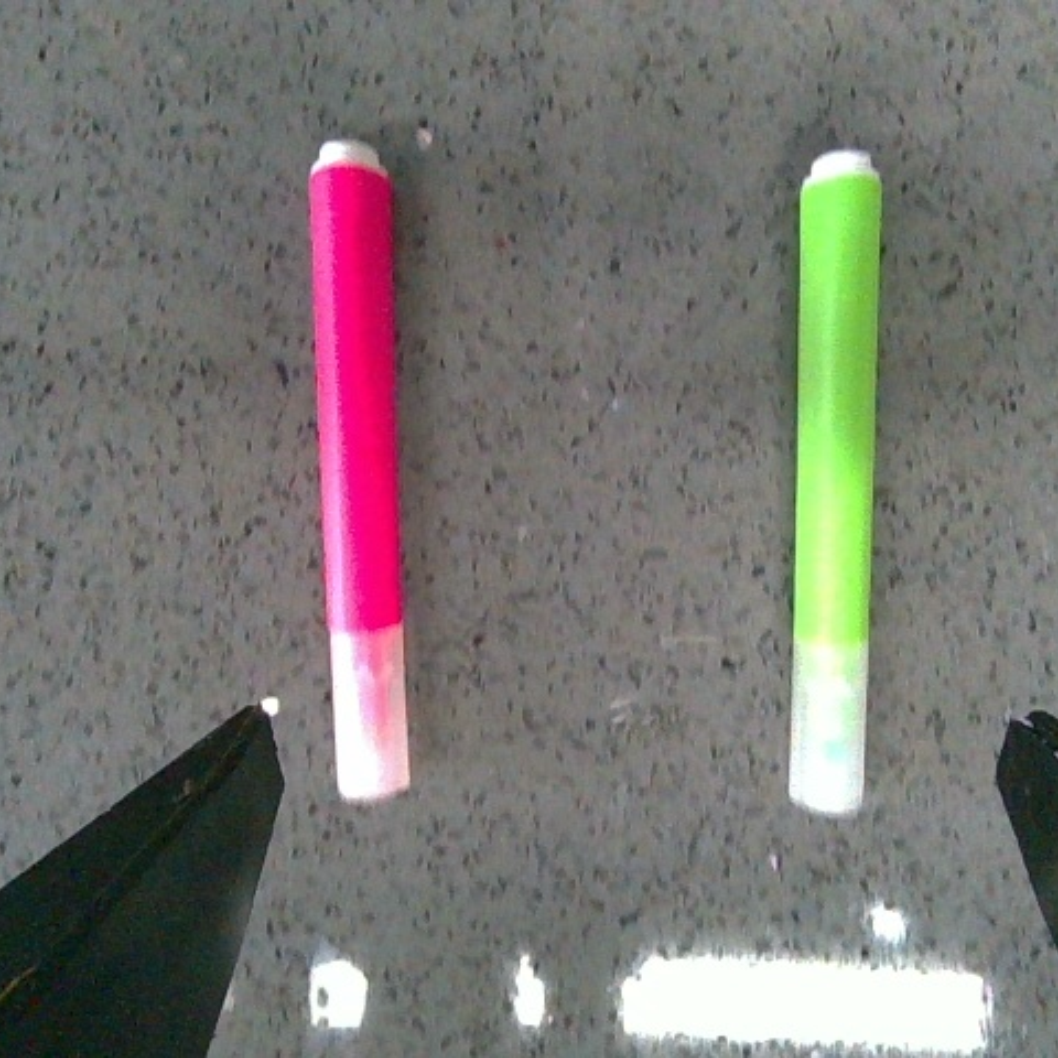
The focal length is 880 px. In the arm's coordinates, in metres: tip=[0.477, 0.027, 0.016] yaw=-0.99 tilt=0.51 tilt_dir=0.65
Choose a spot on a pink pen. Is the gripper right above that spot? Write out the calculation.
Pink pen: pixel (349, 188)
Where the gripper would land: (606, 642)
Error right in the image ≈ -0.052 m
Error up in the image ≈ 0.089 m
Image right, in the arm's axes = (cos(yaw), sin(yaw)) = (cos(-0.99), sin(-0.99)) = (0.549, -0.836)
Image up, in the arm's axes = (-sin(yaw), cos(yaw)) = (0.836, 0.549)
Move = error right * image right + error up * image up = -0.052 * (0.549, -0.836) + 0.089 * (0.836, 0.549) = (0.046, 0.092) m
Target = tip + move = (0.477, 0.027) + (0.046, 0.092) = (0.523, 0.119) m
Length of the move = sqrt(0.046^2 + 0.092^2) = 0.103 m
Lined up (within 0.02 m)? 0.103 >= 0.02, so no
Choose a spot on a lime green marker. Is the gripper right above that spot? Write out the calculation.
Lime green marker: pixel (840, 214)
Where the gripper would land: (606, 642)
Error right in the image ≈ 0.044 m
Error up in the image ≈ 0.085 m
Image right, in the arm's axes = (cos(yaw), sin(yaw)) = (cos(-0.99), sin(-0.99)) = (0.549, -0.836)
Image up, in the arm's axes = (-sin(yaw), cos(yaw)) = (0.836, 0.549)
Move = error right * image right + error up * image up = 0.044 * (0.549, -0.836) + 0.085 * (0.836, 0.549) = (0.095, 0.010) m
Target = tip + move = (0.477, 0.027) + (0.095, 0.010) = (0.572, 0.037) m
Length of the move = sqrt(0.095^2 + 0.010^2) = 0.096 m
Lined up (within 0.02 m)? 0.096 >= 0.02, so no
